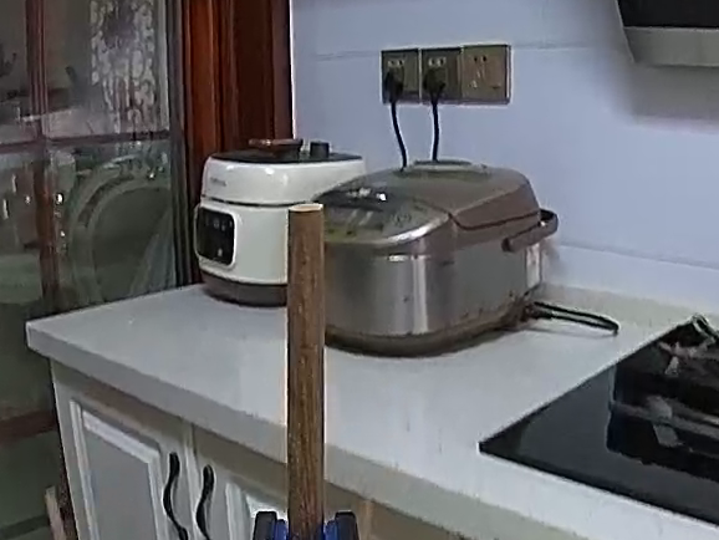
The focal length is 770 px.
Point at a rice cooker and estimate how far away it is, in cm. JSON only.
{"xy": [246, 187], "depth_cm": 112.9}
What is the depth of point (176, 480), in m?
0.95
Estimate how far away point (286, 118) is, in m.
1.47
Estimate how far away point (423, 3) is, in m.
1.19
